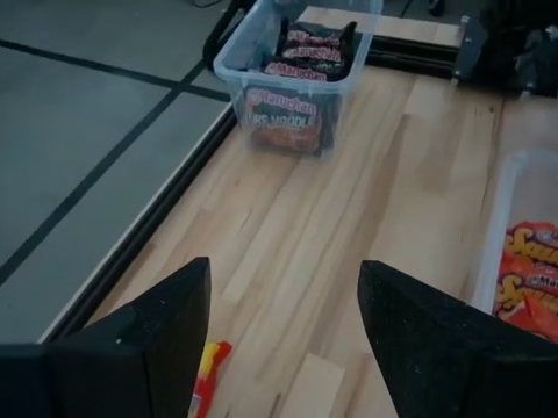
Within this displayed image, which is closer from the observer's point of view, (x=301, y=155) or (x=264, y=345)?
(x=264, y=345)

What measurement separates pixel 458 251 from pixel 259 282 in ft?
0.818

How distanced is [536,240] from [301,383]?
0.269m

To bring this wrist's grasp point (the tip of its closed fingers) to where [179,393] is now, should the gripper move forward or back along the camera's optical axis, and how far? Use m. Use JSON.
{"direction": "back", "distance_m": 0.035}

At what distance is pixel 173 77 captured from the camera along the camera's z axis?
2.240 meters

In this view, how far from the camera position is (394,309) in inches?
3.37

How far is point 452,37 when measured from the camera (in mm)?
755

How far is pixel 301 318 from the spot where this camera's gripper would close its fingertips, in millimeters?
341

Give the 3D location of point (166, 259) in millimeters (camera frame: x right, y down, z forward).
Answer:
(-148, 66, 486)

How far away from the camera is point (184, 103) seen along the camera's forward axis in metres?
2.073

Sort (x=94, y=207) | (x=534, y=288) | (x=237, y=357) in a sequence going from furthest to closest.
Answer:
1. (x=94, y=207)
2. (x=237, y=357)
3. (x=534, y=288)

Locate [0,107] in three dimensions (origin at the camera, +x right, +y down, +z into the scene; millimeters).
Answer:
(-1687, -617, 2163)

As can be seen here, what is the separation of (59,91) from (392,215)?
94.31 inches

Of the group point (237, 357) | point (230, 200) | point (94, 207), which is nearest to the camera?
point (237, 357)

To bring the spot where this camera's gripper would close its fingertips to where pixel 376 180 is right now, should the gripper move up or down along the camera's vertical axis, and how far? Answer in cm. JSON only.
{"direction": "up", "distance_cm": 6.1}

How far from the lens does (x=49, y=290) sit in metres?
1.407

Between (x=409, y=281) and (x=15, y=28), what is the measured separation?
143.77 inches

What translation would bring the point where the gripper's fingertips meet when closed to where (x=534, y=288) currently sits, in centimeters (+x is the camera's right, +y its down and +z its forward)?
(22.4, 5.1, 23.8)

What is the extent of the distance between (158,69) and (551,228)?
2.357m

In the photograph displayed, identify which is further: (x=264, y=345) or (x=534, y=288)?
(x=264, y=345)

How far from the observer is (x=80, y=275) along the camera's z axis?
1442 mm

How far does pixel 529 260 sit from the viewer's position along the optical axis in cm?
37.6

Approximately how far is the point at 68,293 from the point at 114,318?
1572mm

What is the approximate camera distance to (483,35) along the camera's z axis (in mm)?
699

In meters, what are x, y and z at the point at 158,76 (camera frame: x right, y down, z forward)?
(-0.738, -0.813, 2.260)

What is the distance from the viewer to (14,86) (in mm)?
2293

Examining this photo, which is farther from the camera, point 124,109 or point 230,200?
point 124,109
